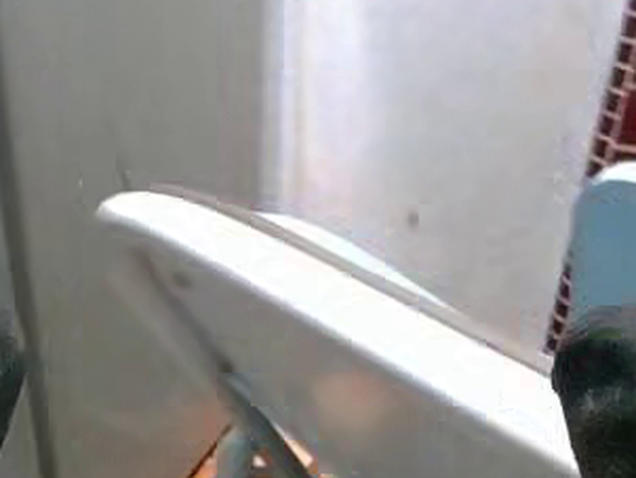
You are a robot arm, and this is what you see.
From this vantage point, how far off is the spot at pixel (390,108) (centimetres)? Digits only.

84.2

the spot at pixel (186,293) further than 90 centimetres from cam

no

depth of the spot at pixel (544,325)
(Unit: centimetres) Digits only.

85.9

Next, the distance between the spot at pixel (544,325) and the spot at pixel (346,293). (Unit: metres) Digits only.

0.600

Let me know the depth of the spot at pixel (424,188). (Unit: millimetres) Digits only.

861

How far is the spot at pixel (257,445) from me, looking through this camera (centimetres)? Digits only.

53.5

